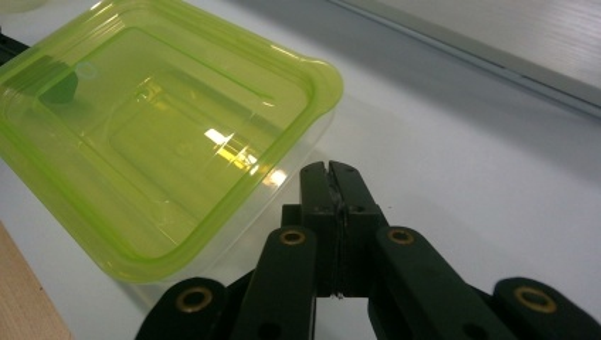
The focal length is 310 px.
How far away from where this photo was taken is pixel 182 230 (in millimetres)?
157

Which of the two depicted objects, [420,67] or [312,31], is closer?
[420,67]

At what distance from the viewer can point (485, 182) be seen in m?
0.153

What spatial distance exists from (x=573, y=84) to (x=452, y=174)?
3.14 inches

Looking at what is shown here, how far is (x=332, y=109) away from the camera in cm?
18.1

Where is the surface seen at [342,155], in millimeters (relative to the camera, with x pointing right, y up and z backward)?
(23, 8, -169)

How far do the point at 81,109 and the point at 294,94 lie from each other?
14.0 cm

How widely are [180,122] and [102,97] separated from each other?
0.207 feet

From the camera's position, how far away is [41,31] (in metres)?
0.249

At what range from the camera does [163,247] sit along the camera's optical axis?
154mm

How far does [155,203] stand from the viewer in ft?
0.545

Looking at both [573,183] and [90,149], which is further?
[90,149]

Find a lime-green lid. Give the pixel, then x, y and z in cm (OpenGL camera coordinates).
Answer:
(156, 142), at (-8.6, 1.6, -18.5)

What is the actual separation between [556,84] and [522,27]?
40mm

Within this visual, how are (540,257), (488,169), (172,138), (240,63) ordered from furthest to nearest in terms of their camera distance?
(240,63), (172,138), (488,169), (540,257)

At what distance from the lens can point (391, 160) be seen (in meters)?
0.164

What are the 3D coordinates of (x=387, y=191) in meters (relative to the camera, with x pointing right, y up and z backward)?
(0.044, -0.011, -0.156)

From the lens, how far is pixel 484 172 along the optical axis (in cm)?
15.5
